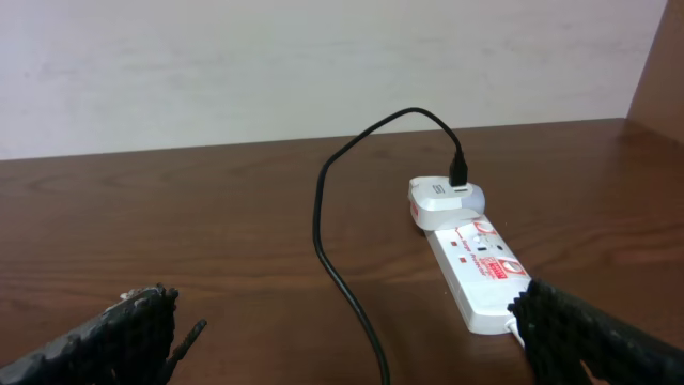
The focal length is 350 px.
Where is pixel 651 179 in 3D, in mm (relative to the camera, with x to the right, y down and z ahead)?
(393, -15, 432)

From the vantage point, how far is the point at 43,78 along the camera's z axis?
0.541 meters

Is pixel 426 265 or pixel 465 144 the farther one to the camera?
pixel 465 144

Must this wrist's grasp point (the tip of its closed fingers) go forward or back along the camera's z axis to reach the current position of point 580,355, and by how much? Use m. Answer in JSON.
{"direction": "back", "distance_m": 0.028}

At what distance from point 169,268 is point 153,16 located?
15.09 inches

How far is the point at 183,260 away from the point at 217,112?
309 mm

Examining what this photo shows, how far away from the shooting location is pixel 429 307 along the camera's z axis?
0.293 meters

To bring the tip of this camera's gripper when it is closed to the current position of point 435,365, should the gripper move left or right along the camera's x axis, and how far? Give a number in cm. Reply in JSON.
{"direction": "right", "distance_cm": 7.0}

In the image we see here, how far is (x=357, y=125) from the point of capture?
0.621 meters

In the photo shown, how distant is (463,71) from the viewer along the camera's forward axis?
1.910ft

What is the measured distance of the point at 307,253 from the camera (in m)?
0.361

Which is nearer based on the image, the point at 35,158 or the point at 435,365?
the point at 435,365

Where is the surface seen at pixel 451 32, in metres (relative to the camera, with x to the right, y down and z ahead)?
(0.179, -0.251, 0.547)

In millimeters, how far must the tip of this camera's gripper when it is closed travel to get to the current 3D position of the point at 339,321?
206

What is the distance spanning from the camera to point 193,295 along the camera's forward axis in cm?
32.3

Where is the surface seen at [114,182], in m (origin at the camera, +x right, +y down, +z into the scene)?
(-0.343, -0.013, 0.527)

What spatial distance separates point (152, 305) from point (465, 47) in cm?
59.8

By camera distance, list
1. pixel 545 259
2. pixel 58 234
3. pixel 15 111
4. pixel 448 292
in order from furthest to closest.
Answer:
pixel 15 111
pixel 58 234
pixel 545 259
pixel 448 292

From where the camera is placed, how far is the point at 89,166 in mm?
582

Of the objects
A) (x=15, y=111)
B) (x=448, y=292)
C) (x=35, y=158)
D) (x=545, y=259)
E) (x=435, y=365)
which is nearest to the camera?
(x=435, y=365)

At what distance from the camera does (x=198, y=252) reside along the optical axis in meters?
0.374

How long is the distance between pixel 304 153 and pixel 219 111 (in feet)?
0.541

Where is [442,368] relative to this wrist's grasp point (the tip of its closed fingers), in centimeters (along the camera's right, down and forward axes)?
(7.5, 9.3, 15.3)

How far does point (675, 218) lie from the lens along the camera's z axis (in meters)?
0.367

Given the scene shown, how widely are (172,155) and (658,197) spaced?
69.2 centimetres

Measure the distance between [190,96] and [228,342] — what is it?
434 mm

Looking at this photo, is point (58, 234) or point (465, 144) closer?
point (58, 234)
